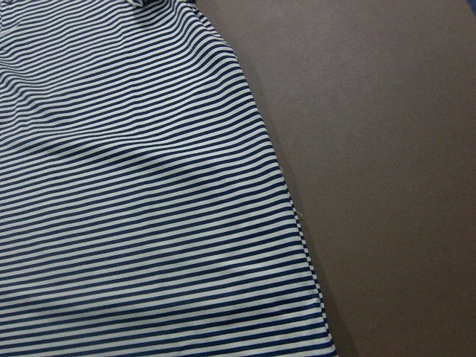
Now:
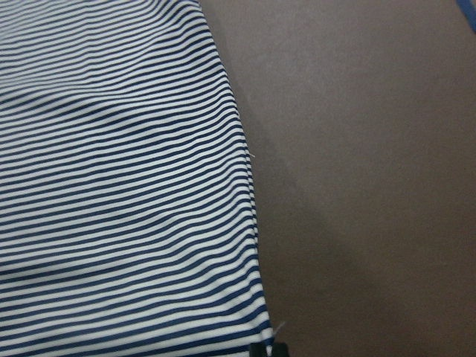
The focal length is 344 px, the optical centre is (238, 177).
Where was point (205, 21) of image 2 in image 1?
[241, 71]
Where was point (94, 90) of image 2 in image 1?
[140, 140]
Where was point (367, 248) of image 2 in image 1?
[414, 288]
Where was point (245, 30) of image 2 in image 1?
[282, 75]
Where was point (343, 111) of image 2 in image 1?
[383, 154]
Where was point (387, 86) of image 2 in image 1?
[425, 127]
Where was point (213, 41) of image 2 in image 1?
[249, 90]
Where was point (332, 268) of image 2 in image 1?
[382, 308]
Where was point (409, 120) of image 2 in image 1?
[448, 161]
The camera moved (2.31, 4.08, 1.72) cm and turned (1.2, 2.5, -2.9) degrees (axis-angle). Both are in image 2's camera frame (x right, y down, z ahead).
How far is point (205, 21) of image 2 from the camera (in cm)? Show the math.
Match in image 1: (241, 71)
Lens distortion: small
With the camera's turn undone = (241, 71) rotated by (-1.2, -2.5, 2.9) degrees = (231, 79)
Shift in y = 79 - 21 = 58 px
Pixels from centre = 79 - 177 = -98 px
Depth = (focal length * move down - pixels from centre * move ahead) / shift = (344 * 4.08 - (-98) * 1.72) / 58 = (1403.52 - (-168.56)) / 58 = 1572.08 / 58 = 27.1 cm
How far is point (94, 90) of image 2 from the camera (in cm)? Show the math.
Match in image 1: (140, 140)
Lens distortion: small
With the camera's turn undone = (140, 140) rotated by (-1.2, -2.5, 2.9) degrees = (126, 141)
Shift in y = 141 - 90 = 51 px
Pixels from centre = 141 - 177 = -36 px
Depth = (focal length * move down - pixels from centre * move ahead) / shift = (344 * 4.08 - (-36) * 1.72) / 51 = (1403.52 - (-61.92)) / 51 = 1465.44 / 51 = 28.7 cm
